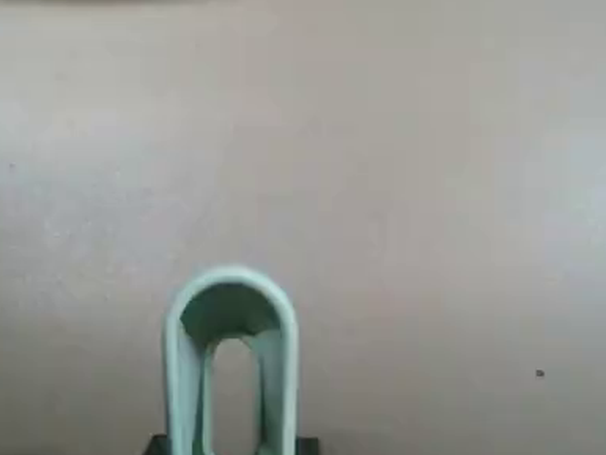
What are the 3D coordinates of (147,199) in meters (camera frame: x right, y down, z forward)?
(-0.064, -0.011, 0.250)

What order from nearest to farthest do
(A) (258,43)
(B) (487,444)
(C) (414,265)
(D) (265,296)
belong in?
(D) (265,296) → (B) (487,444) → (C) (414,265) → (A) (258,43)

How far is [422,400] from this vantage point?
238 mm

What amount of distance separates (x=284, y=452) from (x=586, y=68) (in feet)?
0.820

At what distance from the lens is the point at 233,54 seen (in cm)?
27.9

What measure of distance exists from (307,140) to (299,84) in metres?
0.028

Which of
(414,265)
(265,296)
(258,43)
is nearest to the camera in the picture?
(265,296)

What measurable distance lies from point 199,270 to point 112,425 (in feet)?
0.223

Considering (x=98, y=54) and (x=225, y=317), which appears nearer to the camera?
(x=225, y=317)

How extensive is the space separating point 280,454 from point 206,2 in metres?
0.219

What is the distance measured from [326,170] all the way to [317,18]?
7.7 centimetres

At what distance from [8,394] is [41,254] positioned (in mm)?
55

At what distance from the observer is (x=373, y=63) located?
287 millimetres

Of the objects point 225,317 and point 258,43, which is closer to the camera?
point 225,317

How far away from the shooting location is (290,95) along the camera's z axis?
0.904 ft

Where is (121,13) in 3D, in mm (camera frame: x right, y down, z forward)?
(-82, -97, 278)

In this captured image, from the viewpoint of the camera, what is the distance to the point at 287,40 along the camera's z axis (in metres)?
0.285

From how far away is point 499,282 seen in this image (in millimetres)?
258

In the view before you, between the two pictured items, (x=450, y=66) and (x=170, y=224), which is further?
(x=450, y=66)

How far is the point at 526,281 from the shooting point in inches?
10.25

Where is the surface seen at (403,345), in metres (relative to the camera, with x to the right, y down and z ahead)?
(0.040, 0.047, 0.244)

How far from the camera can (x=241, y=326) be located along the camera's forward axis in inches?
6.32

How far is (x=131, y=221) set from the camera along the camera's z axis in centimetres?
24.6
